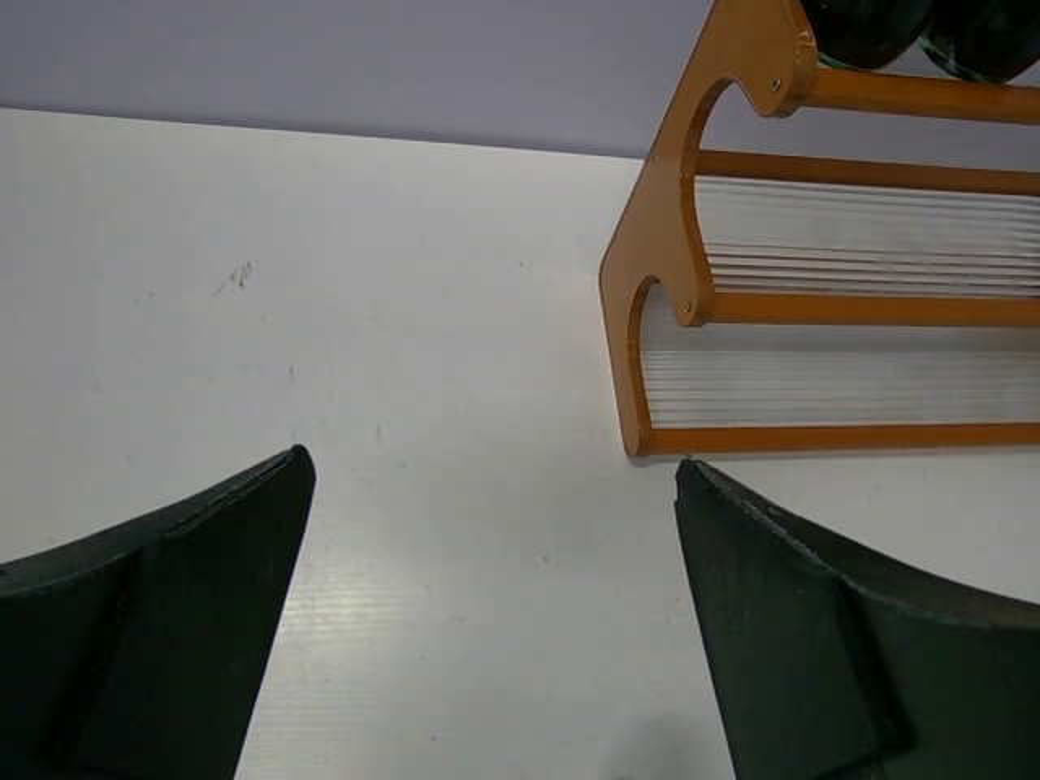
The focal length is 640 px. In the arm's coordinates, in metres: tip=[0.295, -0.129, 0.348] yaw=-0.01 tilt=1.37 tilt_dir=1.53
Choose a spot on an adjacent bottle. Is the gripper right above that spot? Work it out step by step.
Adjacent bottle: at (977, 39)
Going straight down, the gripper lands at: (424, 638)
Offset right in the picture ≈ 0.236 m
Offset up in the picture ≈ 0.252 m
Picture right, in the arm's axes = (cos(yaw), sin(yaw)) = (cos(-0.01), sin(-0.01)) = (1.000, -0.010)
Picture up, in the arm's axes = (-sin(yaw), cos(yaw)) = (0.010, 1.000)
Move = offset right * picture right + offset up * picture up = 0.236 * (1.000, -0.010) + 0.252 * (0.010, 1.000) = (0.239, 0.250) m
Goal = tip + move = (0.295, -0.129) + (0.239, 0.250) = (0.534, 0.121) m
Distance to move = sqrt(0.239^2 + 0.250^2) = 0.346 m
Lined up (within 0.02 m)? 0.346 >= 0.02, so no
